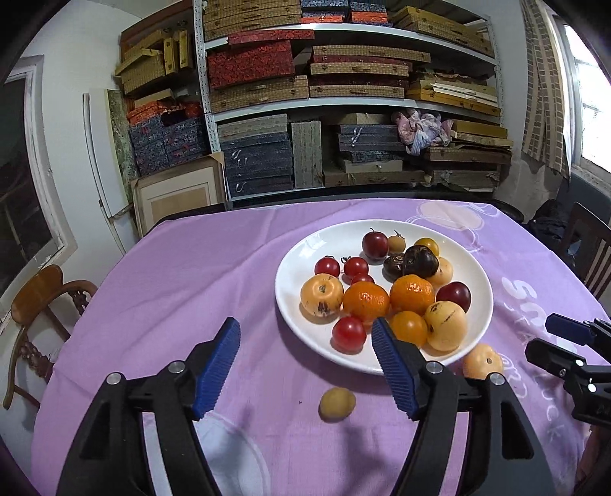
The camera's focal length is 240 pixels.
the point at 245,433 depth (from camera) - 15 centimetres.
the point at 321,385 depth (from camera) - 19 centimetres.
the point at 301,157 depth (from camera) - 124 centimetres.
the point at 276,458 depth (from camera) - 13 centimetres.
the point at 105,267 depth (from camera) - 97 centimetres.
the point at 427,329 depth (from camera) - 18 centimetres.
